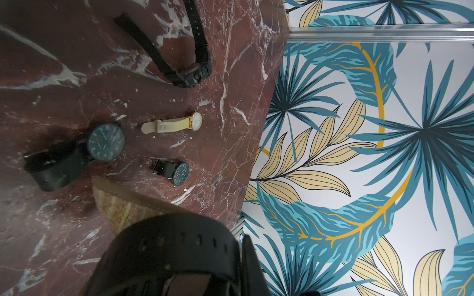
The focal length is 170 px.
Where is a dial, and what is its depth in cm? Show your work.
Location: (106, 140)
Edges: (106, 123), (106, 161)
Size in pixels = 161 - 123 = 38 px
Real size: about 3.9 cm
Distance = focal length * real size / size in pixels = 170 * 3.9 / 38 = 17.4 cm
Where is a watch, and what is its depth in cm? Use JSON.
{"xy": [173, 171], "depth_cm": 27.5}
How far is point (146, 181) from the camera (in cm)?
25.1
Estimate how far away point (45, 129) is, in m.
0.147
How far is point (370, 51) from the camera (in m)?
0.555
